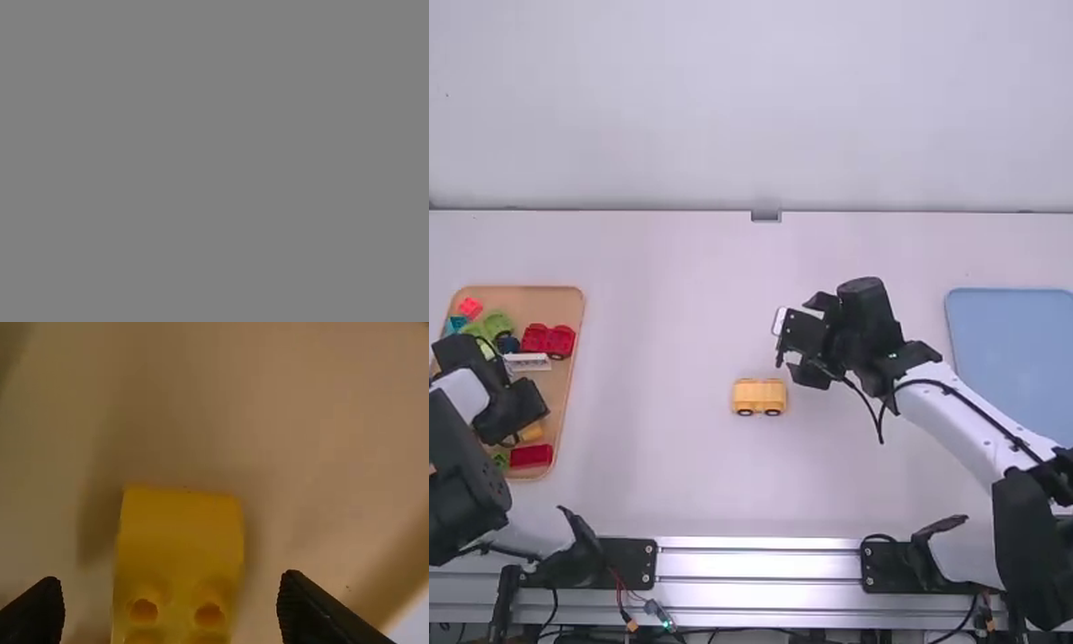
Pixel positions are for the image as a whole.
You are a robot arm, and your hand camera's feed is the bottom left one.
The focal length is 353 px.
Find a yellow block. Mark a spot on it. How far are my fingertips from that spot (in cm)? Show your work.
Where the fingertips would meet: at (171, 593), depth ~ 9.5 cm
Yellow block: at (182, 539), depth ~ 8.6 cm
Forward = object depth - fingertip depth = 8.6 - 9.5 = -0.9 cm
Right of the fingertips ~ 0.3 cm
Down from the fingertips ~ -1.7 cm
Distance = sqrt(forward**2 + right**2 + down**2) = sqrt((-0.9)**2 + 0.3**2 + (-1.7)**2) = 1.9 cm
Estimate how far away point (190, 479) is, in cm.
10.4
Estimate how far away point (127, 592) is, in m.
0.09
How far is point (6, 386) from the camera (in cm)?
9.6
